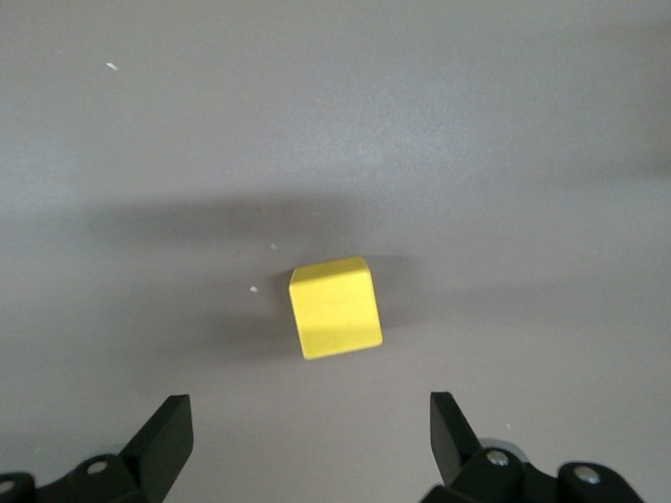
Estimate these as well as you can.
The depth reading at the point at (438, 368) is 30cm.
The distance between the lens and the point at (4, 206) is 27cm.
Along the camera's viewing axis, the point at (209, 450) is 31cm out.
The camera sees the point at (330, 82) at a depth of 26cm.
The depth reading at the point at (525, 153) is 28cm.
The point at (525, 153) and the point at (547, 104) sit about 3cm from each other.
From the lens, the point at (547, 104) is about 27cm away.
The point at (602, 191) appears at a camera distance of 28cm.
